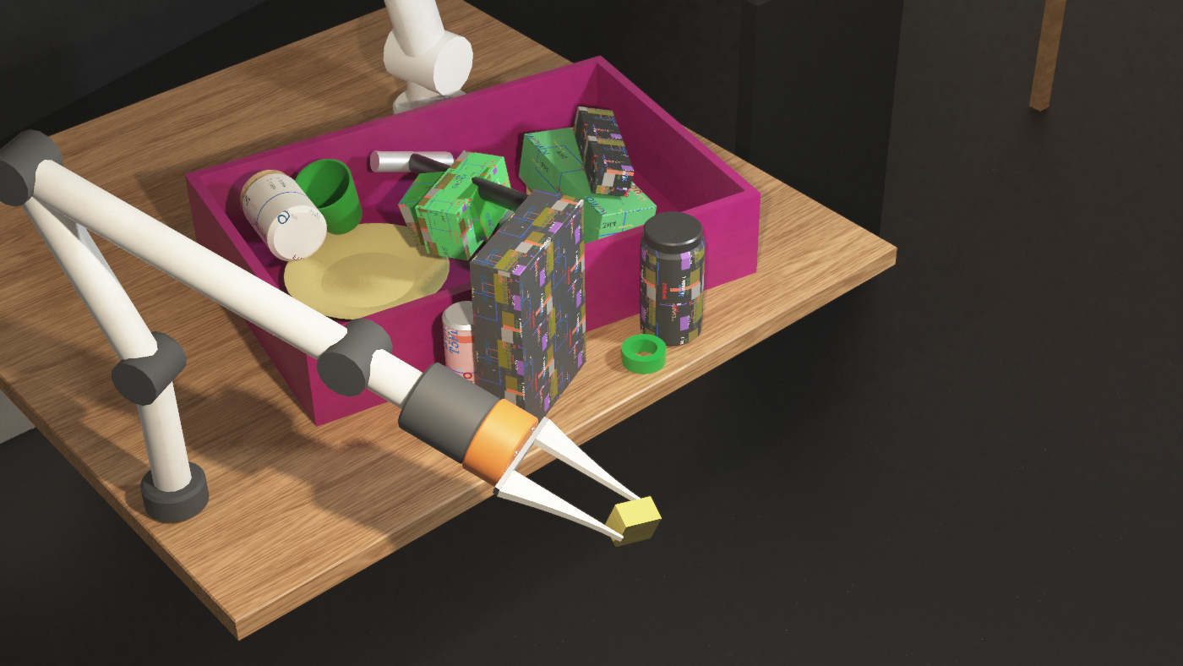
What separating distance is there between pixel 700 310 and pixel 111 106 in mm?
2685

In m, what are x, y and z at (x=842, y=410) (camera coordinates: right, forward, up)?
(0.487, 3.481, -0.150)

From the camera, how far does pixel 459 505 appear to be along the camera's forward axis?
6.465ft

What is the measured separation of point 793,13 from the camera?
10.895ft

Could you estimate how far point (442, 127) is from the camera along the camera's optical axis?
2400mm

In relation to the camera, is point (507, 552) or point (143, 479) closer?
point (143, 479)

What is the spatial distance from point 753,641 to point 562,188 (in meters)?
1.042

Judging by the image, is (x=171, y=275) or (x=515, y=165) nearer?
(x=171, y=275)

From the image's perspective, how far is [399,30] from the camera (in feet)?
8.015

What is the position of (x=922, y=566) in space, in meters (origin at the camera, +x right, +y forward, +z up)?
(0.578, 3.144, -0.408)

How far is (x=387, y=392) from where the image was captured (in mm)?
1714

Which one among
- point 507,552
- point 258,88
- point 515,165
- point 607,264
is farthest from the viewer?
point 507,552

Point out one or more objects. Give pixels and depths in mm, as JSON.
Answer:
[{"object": "cup", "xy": [332, 193], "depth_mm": 2332}]

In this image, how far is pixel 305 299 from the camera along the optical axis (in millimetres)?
2216

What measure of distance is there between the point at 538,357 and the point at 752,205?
382mm

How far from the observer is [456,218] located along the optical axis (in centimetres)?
217.5

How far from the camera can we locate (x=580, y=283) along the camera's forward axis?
2.057 m

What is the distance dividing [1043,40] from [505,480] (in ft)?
9.616
